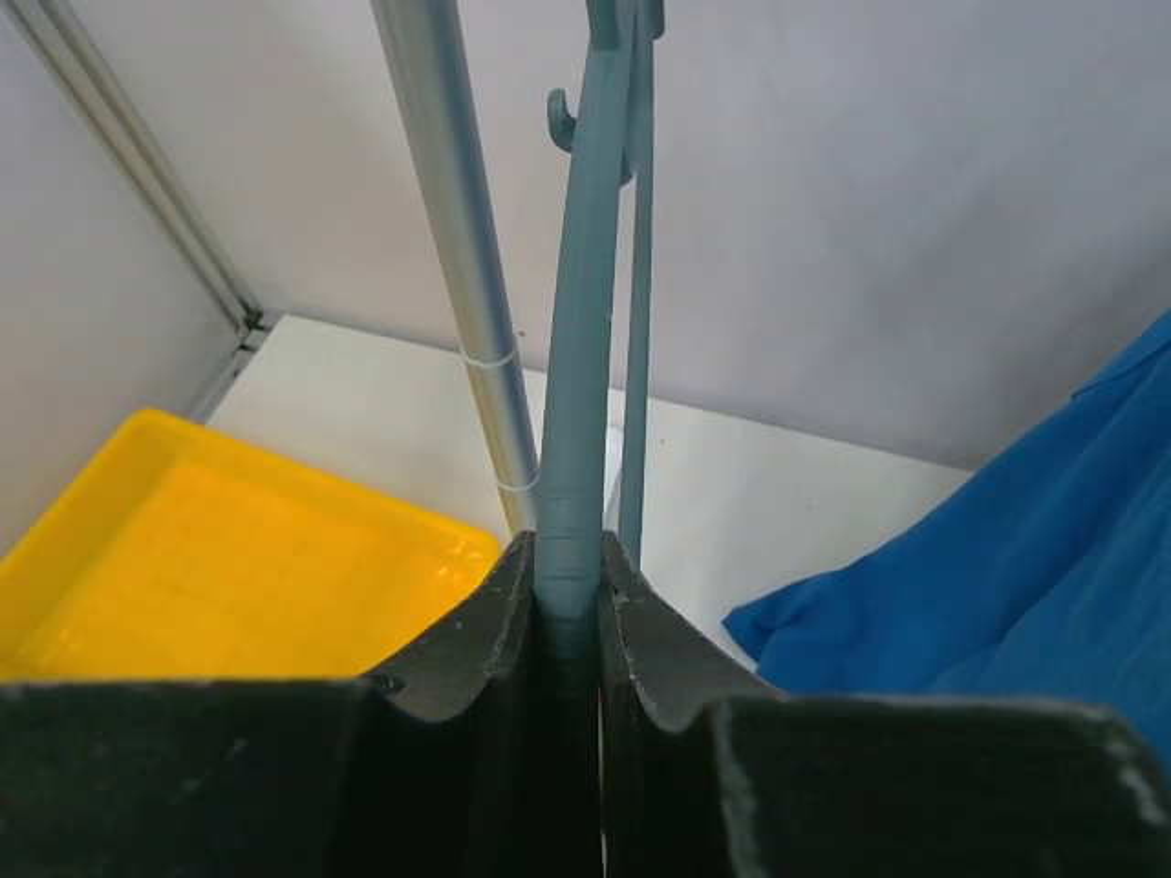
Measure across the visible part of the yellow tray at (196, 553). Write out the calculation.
Actual size ≈ 38.8 cm
Opposite edges: (18, 546), (495, 542)
Size in the image = sqrt((495 - 18)^2 + (546 - 542)^2) = 477 px
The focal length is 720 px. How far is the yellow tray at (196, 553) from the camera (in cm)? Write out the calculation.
Depth = focal length * actual size / size in the image = 720 * 38.8 / 477 = 58.6 cm
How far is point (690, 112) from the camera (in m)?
0.45
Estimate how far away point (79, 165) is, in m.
0.59
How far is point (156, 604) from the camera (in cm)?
60.0
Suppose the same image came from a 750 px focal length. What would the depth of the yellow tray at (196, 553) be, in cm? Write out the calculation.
Depth = focal length * actual size / size in the image = 750 * 38.8 / 477 = 61.0 cm
